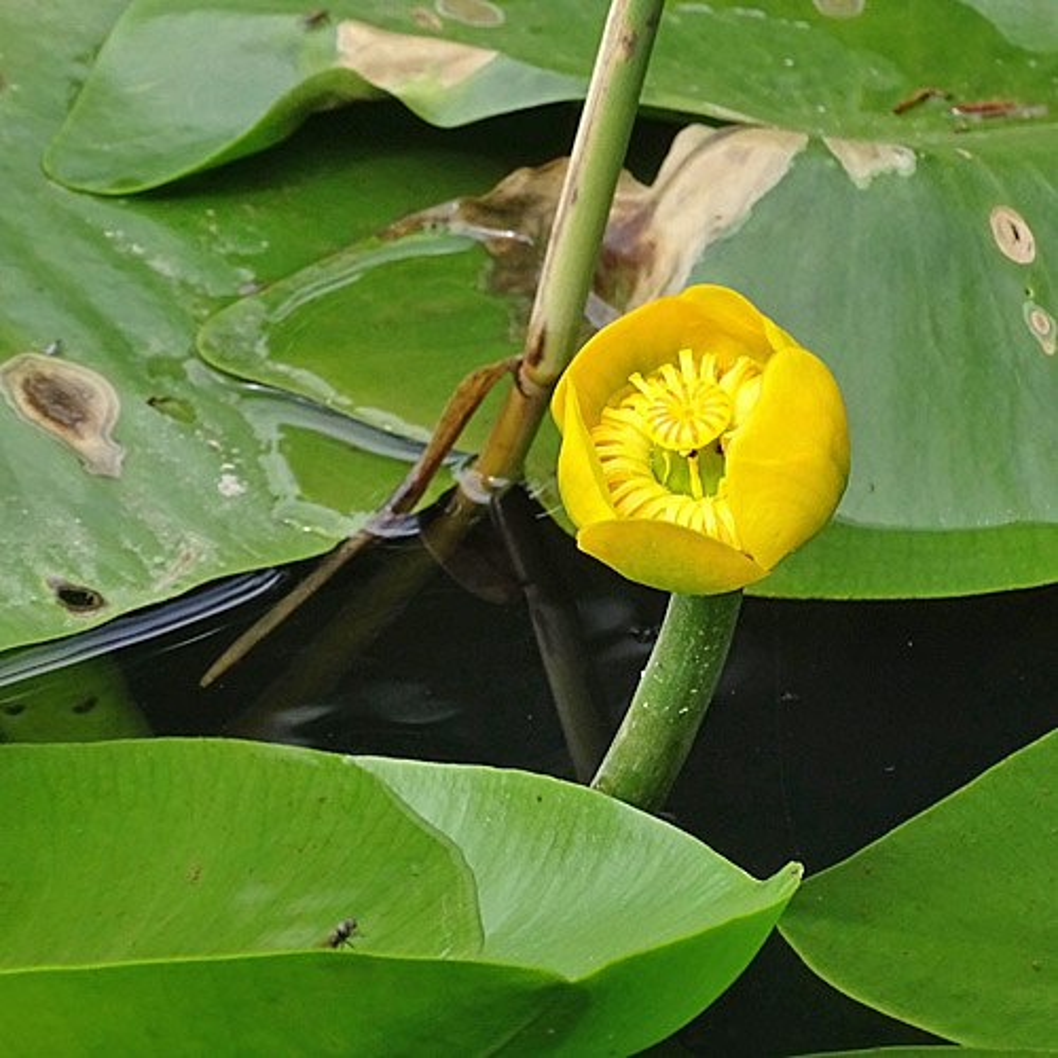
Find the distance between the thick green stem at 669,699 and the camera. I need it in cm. 32.7 centimetres, roughly.
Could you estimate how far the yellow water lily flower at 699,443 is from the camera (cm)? About 29.2 centimetres.
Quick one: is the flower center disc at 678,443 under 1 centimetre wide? no
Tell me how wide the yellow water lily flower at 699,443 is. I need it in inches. About 1.6 inches, judging by the image.
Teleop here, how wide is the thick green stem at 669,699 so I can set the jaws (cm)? About 1.0 centimetres, judging by the image.
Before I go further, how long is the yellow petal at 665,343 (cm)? 3.0 centimetres end to end.
